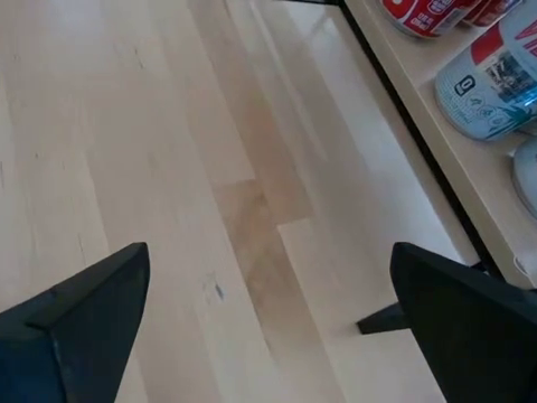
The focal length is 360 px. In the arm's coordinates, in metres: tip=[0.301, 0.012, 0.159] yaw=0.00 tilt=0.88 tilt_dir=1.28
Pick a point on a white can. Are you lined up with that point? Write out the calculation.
White can: pixel (523, 68)
Where the gripper would land if lowered straight down: (171, 329)
Error right in the picture ≈ 0.141 m
Error up in the picture ≈ 0.111 m
Picture right, in the arm's axes = (cos(yaw), sin(yaw)) = (cos(0.00), sin(0.00)) = (1.000, 0.000)
Picture up, in the arm's axes = (-sin(yaw), cos(yaw)) = (0.000, 1.000)
Move = error right × picture right + error up × picture up = 0.141 × (1.000, 0.000) + 0.111 × (0.000, 1.000) = (0.141, 0.111) m
Target = tip + move = (0.301, 0.012) + (0.141, 0.111) = (0.442, 0.123) m
Length of the move = √(0.141² + 0.111²) = 0.179 m
Lined up (within 0.02 m)? 0.179 ≥ 0.02, so no
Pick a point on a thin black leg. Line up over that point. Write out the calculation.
Thin black leg: pixel (386, 320)
Where the gripper would land if lowered straight down: (171, 329)
Error right in the picture ≈ 0.170 m
Error up in the picture ≈ 0.011 m
Picture right, in the arm's axes = (cos(yaw), sin(yaw)) = (cos(0.00), sin(0.00)) = (1.000, 0.000)
Picture up, in the arm's axes = (-sin(yaw), cos(yaw)) = (0.000, 1.000)
Move = error right × picture right + error up × picture up = 0.170 × (1.000, 0.000) + 0.011 × (0.000, 1.000) = (0.170, 0.011) m
Target = tip + move = (0.301, 0.012) + (0.170, 0.011) = (0.471, 0.023) m
Length of the move = √(0.170² + 0.011²) = 0.170 m
Lined up before moving (within 0.02 m)? 0.170 ≥ 0.02, so no
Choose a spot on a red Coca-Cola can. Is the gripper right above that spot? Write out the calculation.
Red Coca-Cola can: pixel (423, 17)
Where the gripper would land if lowered straight down: (171, 329)
Error right in the picture ≈ 0.120 m
Error up in the picture ≈ 0.176 m
Picture right, in the arm's axes = (cos(yaw), sin(yaw)) = (cos(0.00), sin(0.00)) = (1.000, 0.000)
Picture up, in the arm's axes = (-sin(yaw), cos(yaw)) = (0.000, 1.000)
Move = error right × picture right + error up × picture up = 0.120 × (1.000, 0.000) + 0.176 × (0.000, 1.000) = (0.120, 0.176) m
Target = tip + move = (0.301, 0.012) + (0.120, 0.176) = (0.421, 0.188) m
Length of the move = √(0.120² + 0.176²) = 0.213 m
Lined up (within 0.02 m)? 0.213 ≥ 0.02, so no
